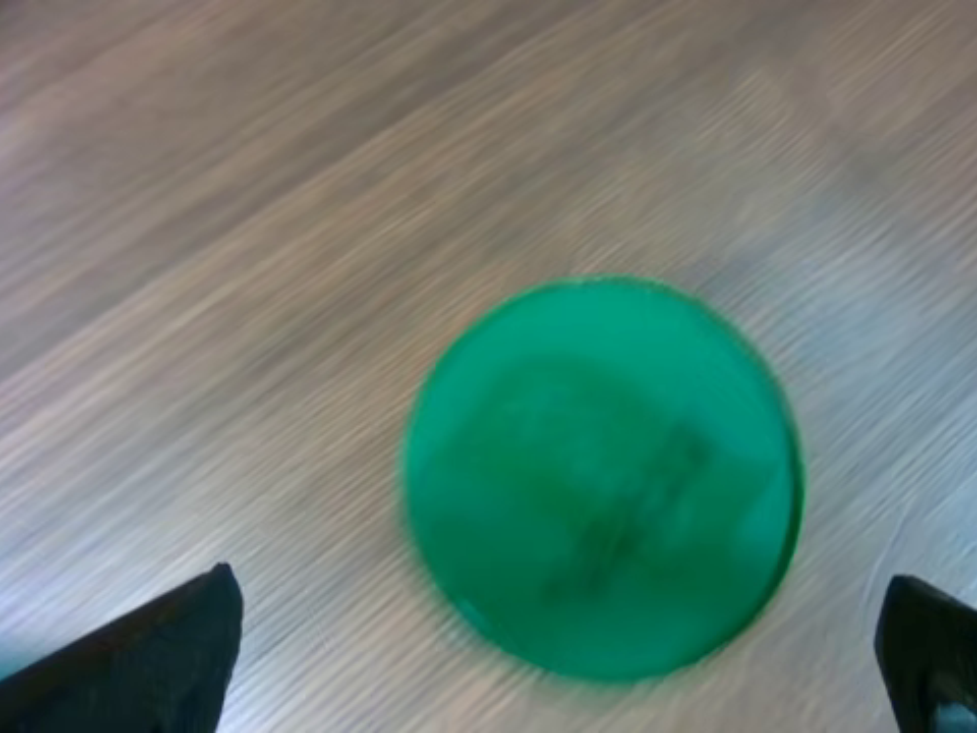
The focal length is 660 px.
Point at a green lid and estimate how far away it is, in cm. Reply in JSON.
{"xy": [603, 479], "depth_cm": 18.9}
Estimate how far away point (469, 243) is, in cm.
19.9
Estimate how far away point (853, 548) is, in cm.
19.4
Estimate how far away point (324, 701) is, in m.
0.171
